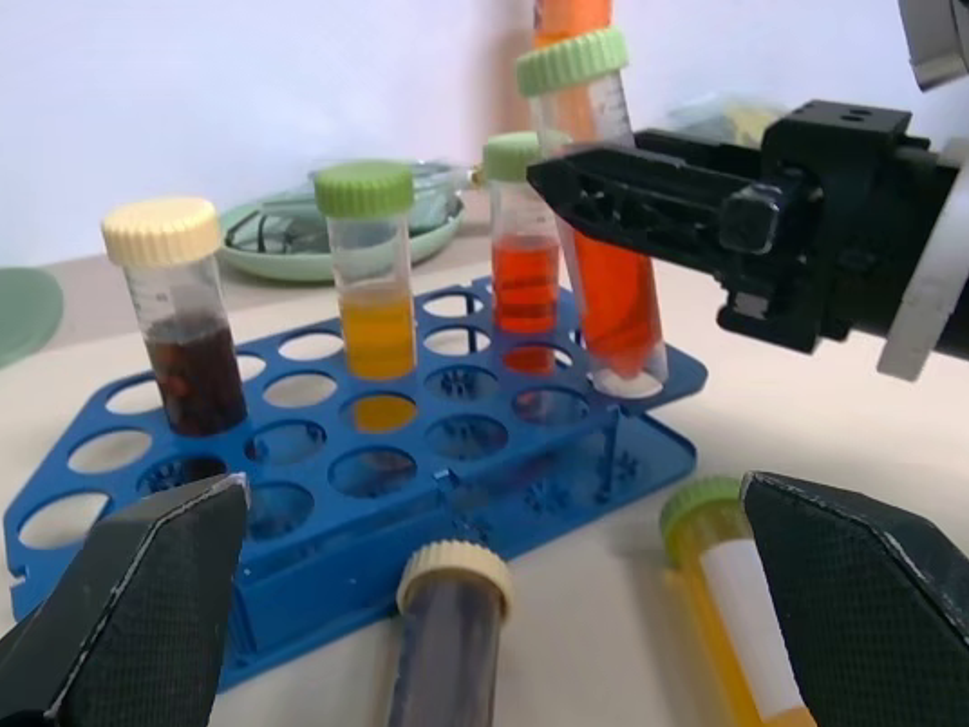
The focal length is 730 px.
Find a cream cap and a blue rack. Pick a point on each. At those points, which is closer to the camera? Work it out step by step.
Cream cap: at (154, 234), depth ≈ 21.1 cm
Blue rack: at (508, 460), depth ≈ 23.6 cm
Compare the depths: 21.1 < 23.6
Closer: cream cap
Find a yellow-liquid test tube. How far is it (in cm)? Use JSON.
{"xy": [364, 198], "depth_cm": 23.9}
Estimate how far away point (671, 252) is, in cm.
20.3
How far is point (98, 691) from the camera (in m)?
0.06
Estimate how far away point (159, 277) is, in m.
0.22
